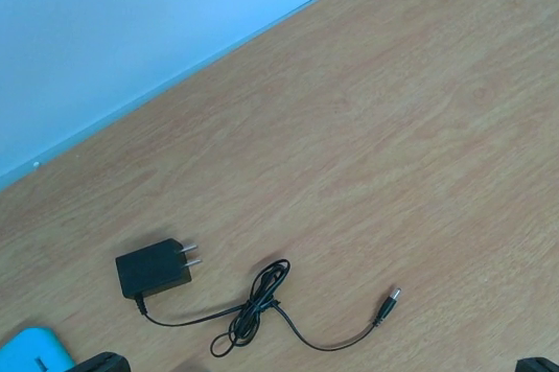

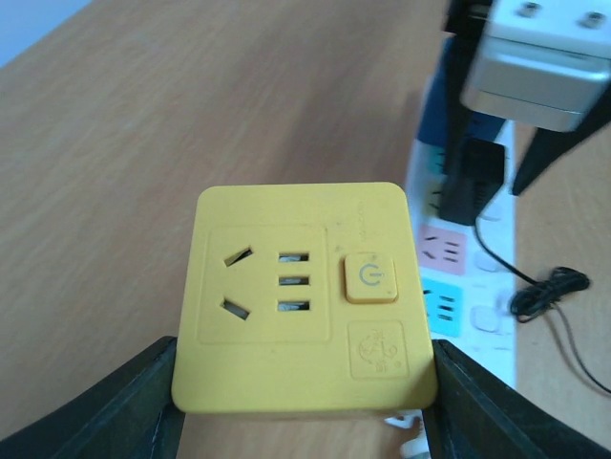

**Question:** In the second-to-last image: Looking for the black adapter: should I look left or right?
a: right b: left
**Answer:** b: left

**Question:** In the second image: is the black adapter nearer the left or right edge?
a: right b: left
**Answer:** a: right

